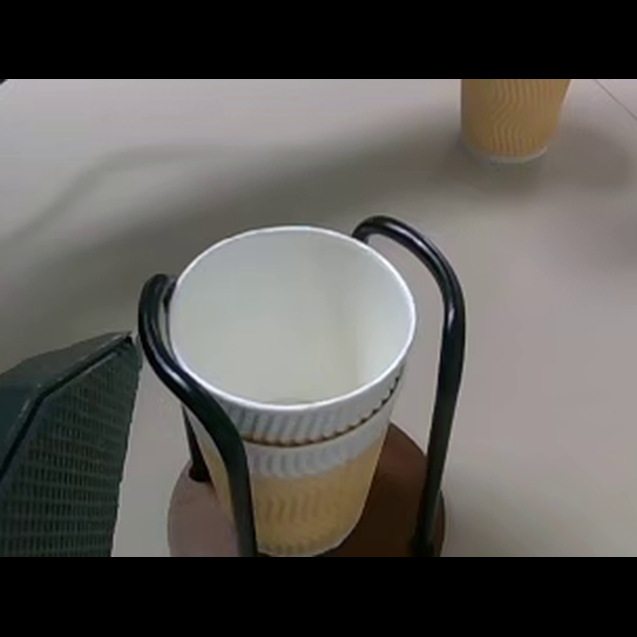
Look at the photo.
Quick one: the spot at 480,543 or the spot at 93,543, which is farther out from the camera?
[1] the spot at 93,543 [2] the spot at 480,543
2
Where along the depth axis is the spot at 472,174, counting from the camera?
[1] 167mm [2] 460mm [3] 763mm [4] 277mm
2
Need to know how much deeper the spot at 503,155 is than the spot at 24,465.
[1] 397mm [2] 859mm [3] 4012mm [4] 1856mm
1
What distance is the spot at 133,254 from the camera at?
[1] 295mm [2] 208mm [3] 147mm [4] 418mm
4
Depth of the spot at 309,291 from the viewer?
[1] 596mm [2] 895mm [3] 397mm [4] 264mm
4
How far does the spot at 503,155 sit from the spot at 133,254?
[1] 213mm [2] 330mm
1
